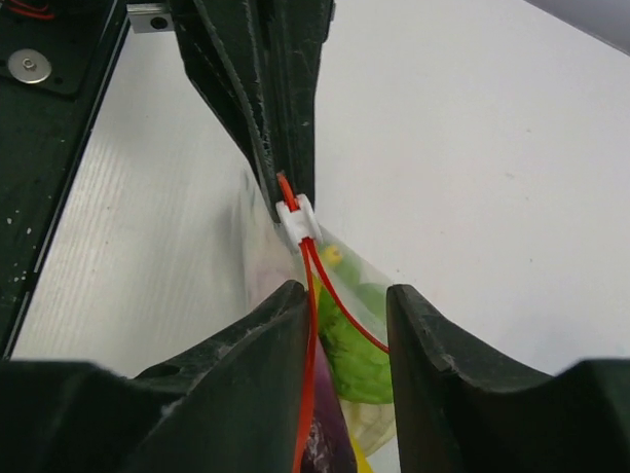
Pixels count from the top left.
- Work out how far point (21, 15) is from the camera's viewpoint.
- Looks like 15.2 in.
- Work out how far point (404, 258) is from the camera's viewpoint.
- Looks like 17.8 in.
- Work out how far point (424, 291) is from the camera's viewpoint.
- Looks like 17.7 in.
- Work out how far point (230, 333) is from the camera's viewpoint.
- Looks like 3.9 in.
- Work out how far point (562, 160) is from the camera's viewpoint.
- Looks like 21.3 in.
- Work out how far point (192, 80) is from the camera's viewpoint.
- Looks like 6.8 in.
